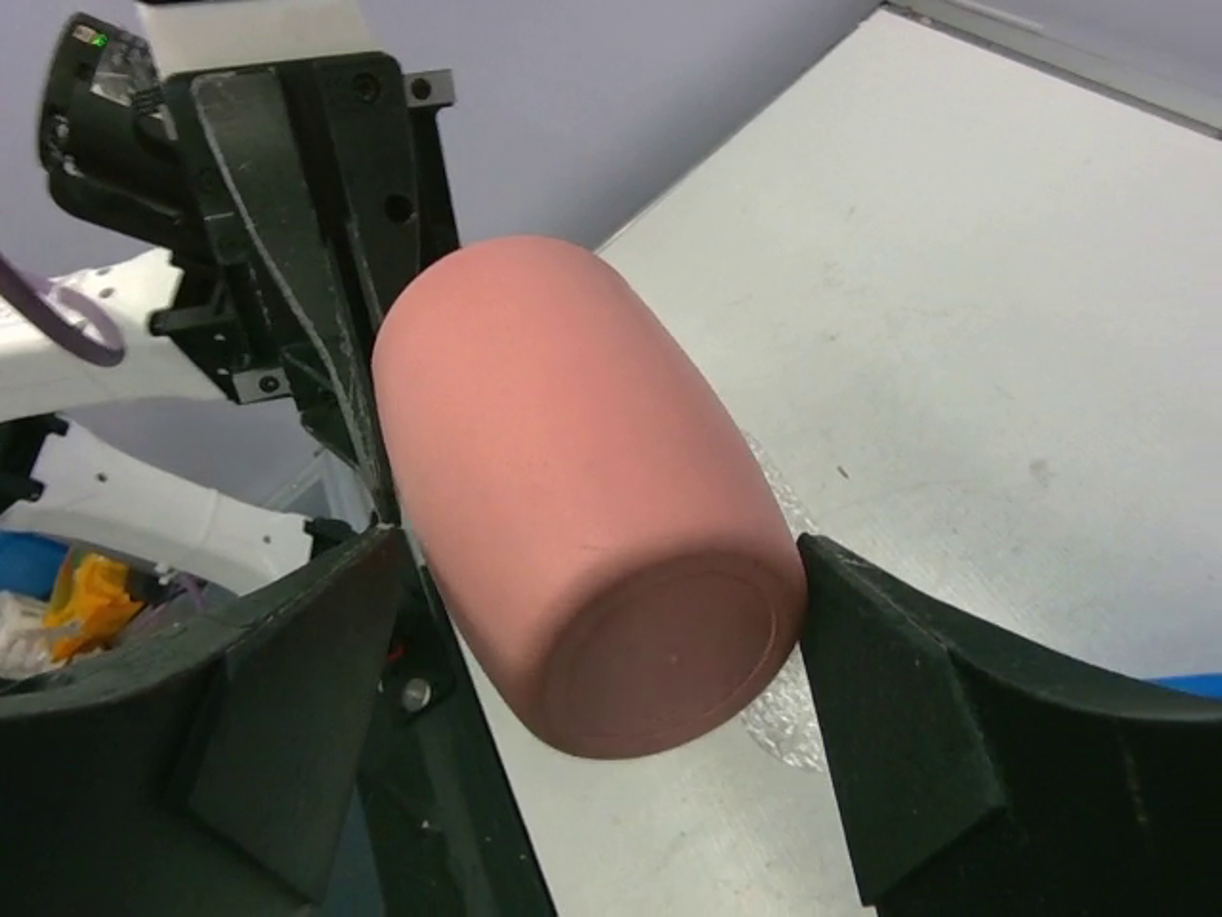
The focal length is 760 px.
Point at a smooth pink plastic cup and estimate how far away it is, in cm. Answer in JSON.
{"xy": [596, 516], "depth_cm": 11.6}
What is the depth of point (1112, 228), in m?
0.537
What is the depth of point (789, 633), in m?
0.130
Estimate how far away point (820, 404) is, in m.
0.596
